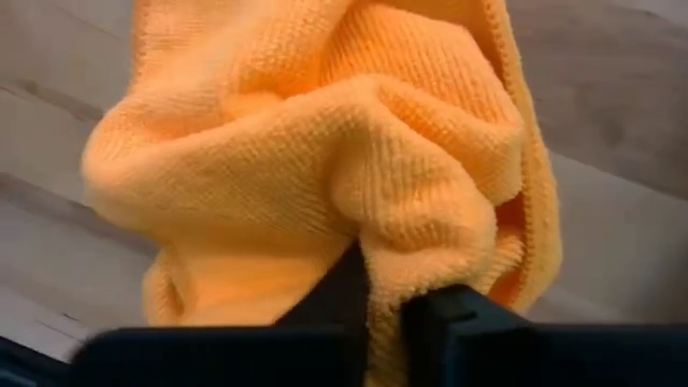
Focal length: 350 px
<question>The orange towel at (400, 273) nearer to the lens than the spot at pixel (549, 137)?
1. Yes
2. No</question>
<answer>1.</answer>
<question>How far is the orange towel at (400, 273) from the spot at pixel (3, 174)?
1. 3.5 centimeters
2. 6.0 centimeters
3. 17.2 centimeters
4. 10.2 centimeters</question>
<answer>3.</answer>
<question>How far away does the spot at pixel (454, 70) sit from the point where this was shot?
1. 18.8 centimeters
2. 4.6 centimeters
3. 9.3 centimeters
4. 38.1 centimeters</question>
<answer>3.</answer>
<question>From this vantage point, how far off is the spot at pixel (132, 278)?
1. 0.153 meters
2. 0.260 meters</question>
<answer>1.</answer>
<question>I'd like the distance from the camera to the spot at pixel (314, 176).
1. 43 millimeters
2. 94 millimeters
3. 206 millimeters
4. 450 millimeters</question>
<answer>2.</answer>
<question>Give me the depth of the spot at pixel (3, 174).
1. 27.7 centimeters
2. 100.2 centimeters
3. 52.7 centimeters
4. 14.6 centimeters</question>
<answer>4.</answer>
